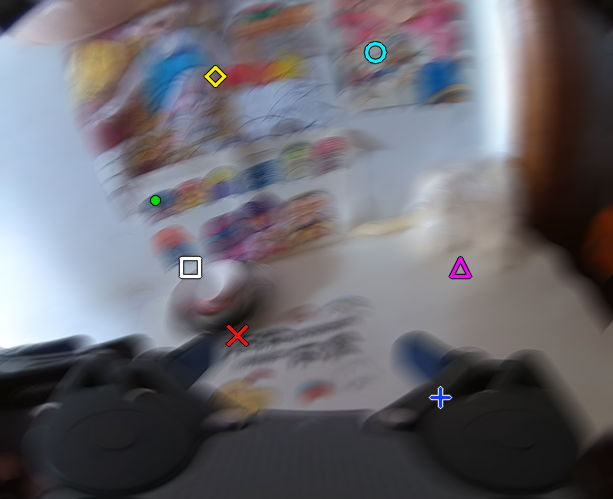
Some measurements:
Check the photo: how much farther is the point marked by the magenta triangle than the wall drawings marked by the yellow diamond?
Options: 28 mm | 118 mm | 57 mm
118 mm
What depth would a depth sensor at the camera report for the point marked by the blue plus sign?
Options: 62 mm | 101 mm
62 mm
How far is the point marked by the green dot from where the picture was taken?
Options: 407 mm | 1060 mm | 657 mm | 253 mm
407 mm
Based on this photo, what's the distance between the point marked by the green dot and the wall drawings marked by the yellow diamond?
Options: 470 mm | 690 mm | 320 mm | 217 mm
217 mm
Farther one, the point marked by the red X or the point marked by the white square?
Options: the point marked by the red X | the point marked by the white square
the point marked by the white square
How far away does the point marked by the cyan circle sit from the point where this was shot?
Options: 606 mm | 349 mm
349 mm
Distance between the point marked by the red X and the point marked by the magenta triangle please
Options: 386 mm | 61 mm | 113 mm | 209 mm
386 mm
